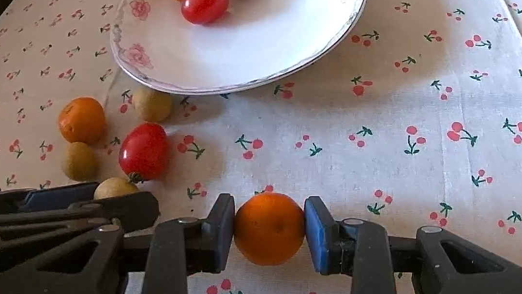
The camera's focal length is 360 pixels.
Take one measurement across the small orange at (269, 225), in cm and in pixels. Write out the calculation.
Real span ≈ 2.9 cm
Opposite edges: (269, 191), (269, 266)
Span in the image = 266 - 191 = 75 px
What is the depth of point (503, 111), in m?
0.19
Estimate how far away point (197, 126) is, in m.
0.23
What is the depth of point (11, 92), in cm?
27.9
